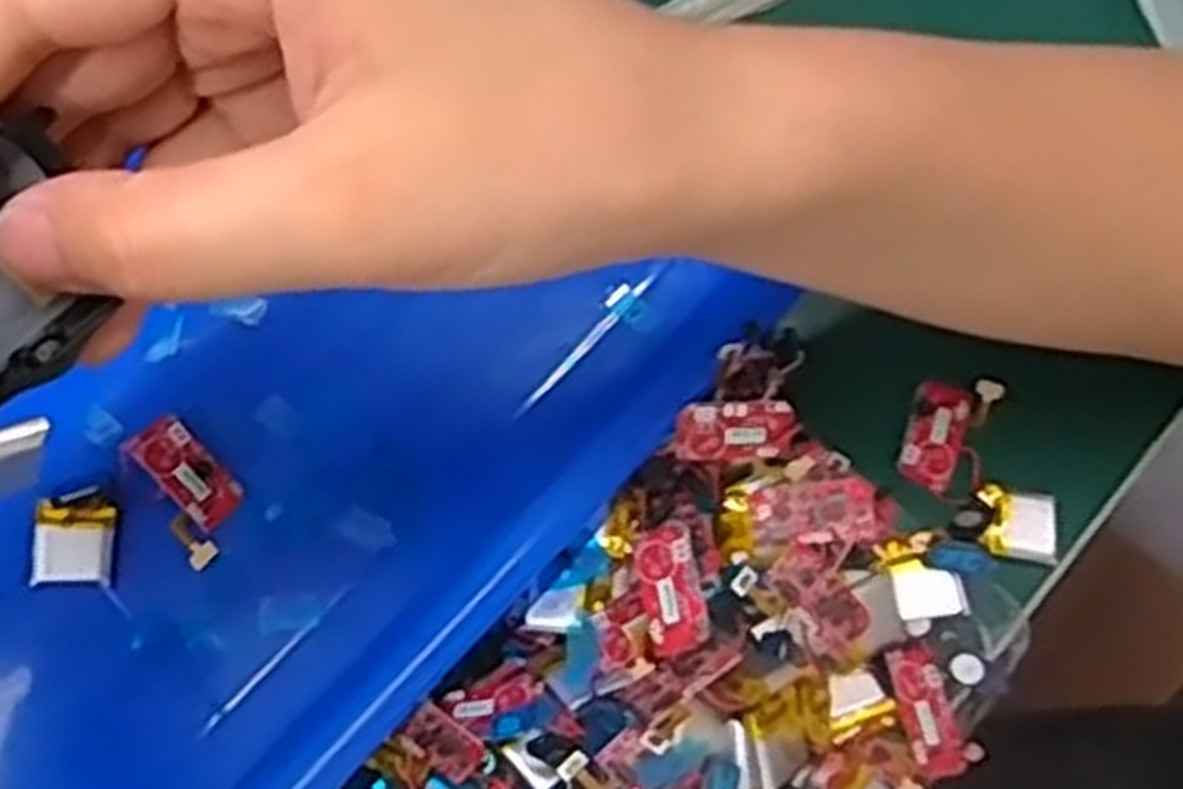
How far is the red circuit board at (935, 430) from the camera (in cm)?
34.7
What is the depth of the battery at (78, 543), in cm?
31.1
